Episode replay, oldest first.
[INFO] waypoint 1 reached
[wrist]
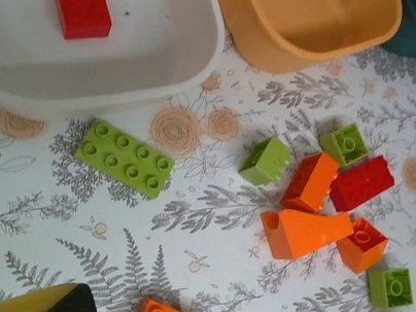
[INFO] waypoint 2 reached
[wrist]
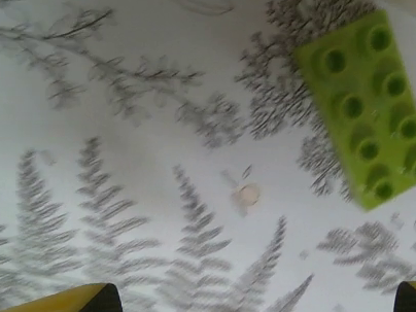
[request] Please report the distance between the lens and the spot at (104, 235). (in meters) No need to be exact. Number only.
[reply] 0.14
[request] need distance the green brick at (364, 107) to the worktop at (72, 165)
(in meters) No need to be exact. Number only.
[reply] 0.10
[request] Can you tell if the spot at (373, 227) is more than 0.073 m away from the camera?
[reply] Yes
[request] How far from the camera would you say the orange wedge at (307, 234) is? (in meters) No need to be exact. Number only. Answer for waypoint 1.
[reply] 0.31
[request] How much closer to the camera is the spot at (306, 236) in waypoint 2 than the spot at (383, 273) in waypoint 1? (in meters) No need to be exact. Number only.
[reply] 0.18
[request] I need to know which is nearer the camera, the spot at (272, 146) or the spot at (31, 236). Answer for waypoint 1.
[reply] spot at (31, 236)
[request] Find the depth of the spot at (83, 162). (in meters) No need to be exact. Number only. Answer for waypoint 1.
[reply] 0.29
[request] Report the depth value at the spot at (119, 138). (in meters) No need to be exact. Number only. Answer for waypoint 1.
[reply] 0.29
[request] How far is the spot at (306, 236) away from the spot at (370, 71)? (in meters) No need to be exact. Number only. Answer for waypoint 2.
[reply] 0.06
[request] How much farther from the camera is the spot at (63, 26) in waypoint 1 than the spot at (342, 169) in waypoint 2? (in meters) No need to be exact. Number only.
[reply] 0.15
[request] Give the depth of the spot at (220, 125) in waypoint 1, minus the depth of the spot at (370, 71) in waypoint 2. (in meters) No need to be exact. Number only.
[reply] 0.21
